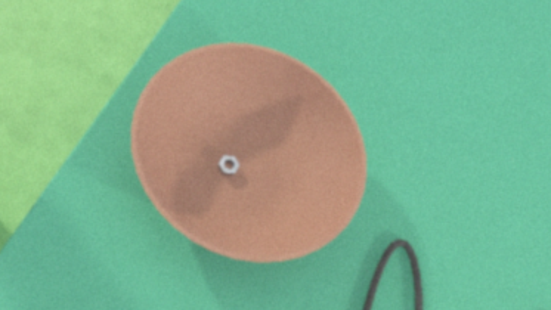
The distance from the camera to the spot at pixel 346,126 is 0.39m.
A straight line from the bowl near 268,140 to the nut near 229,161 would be 0.04m long.
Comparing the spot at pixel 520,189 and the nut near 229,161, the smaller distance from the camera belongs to the nut near 229,161.
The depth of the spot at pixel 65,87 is 1.08m.
